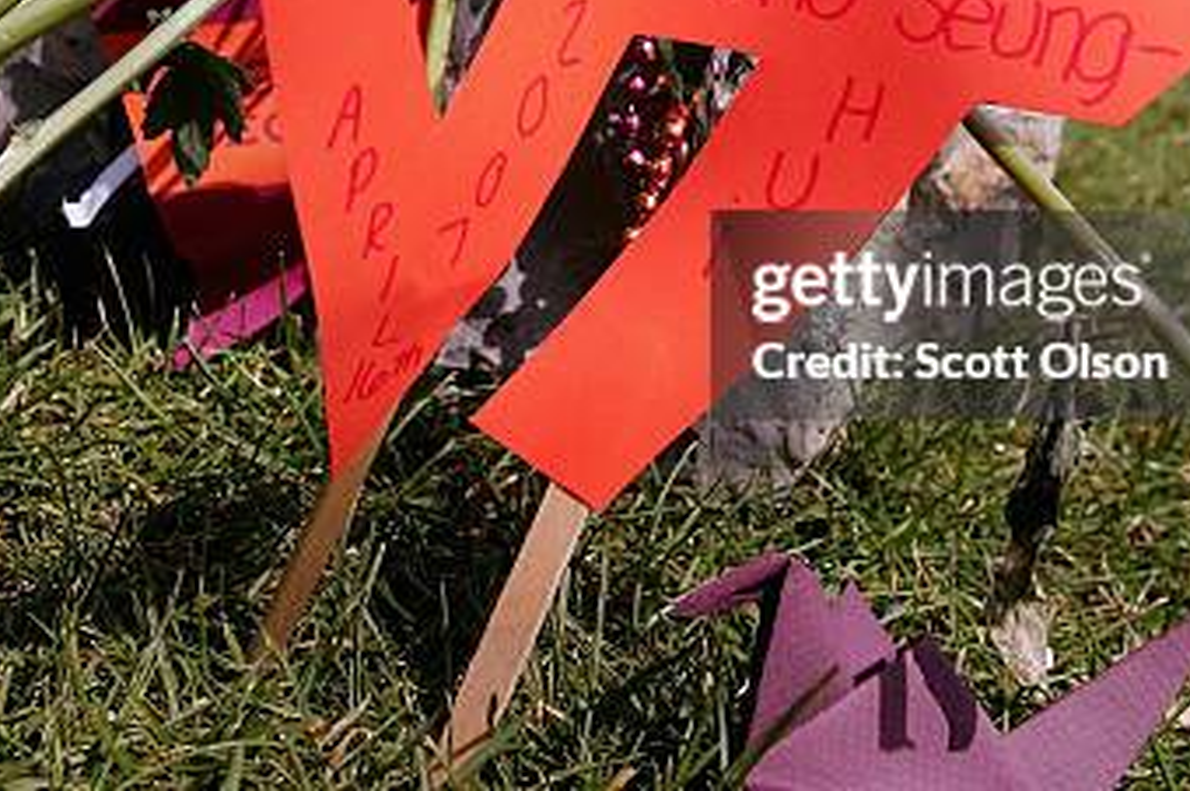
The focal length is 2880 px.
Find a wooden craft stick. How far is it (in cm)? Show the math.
Position in the image: (512, 628)
Edge pixels: (446, 778), (568, 495)
Apparent size = √((568 − 446)² + (778 − 495)²) = 308 px
True size ≈ 7.9 cm
Distance = focal length × true size ÷ apparent size = 2880 × 7.9 ÷ 308 = 73.9 cm
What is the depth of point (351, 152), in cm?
75.4
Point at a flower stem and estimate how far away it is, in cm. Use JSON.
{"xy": [1111, 257], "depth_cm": 78.5}
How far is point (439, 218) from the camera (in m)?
0.749
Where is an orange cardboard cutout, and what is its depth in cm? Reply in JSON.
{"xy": [778, 145], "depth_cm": 75.9}
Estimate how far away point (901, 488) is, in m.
0.933
